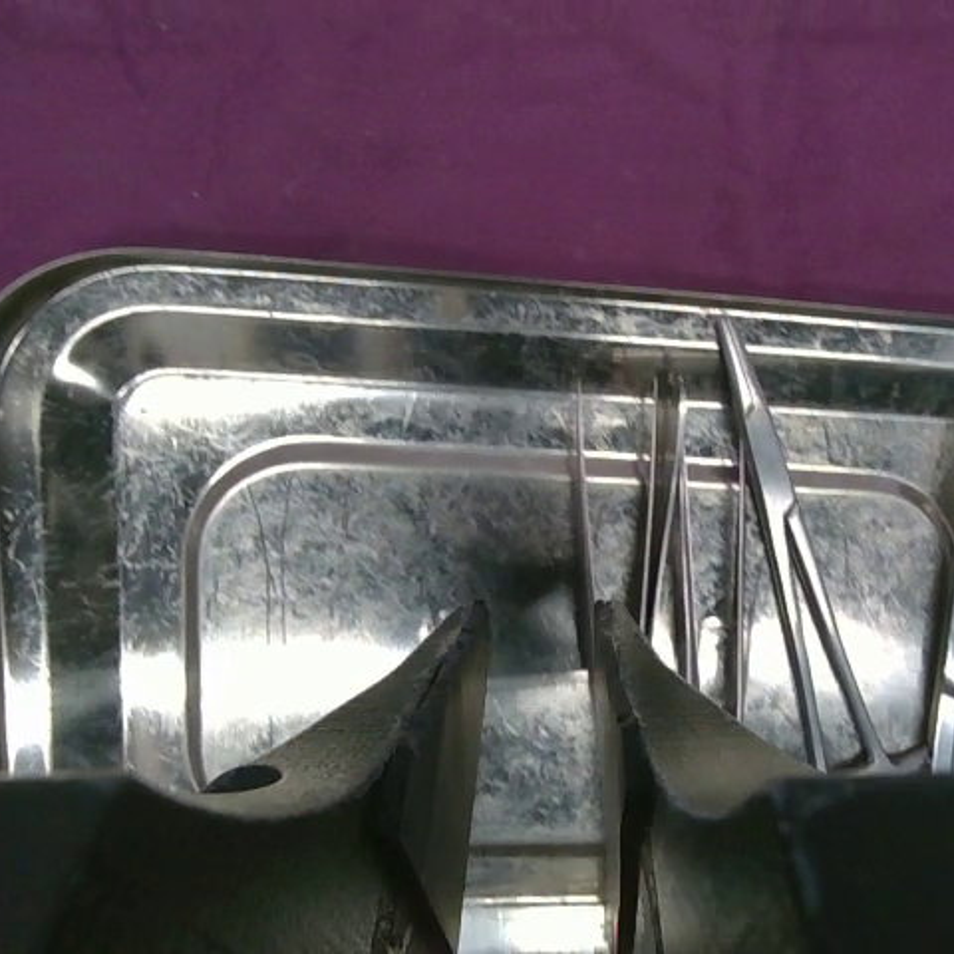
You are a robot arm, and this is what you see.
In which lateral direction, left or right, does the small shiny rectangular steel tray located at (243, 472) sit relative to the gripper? left
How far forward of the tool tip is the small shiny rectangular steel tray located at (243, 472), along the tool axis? 2.9 cm
